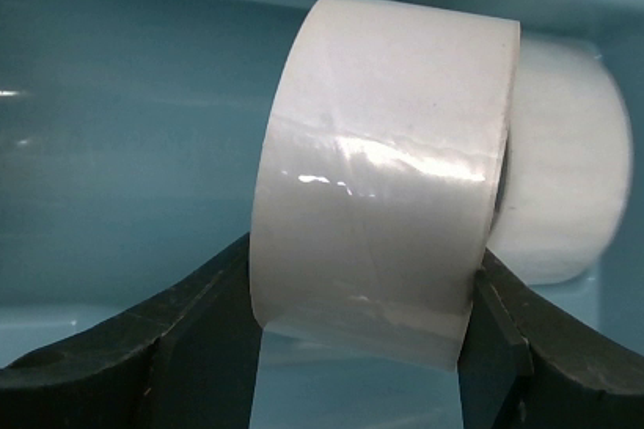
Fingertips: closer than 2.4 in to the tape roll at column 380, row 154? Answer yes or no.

Yes.

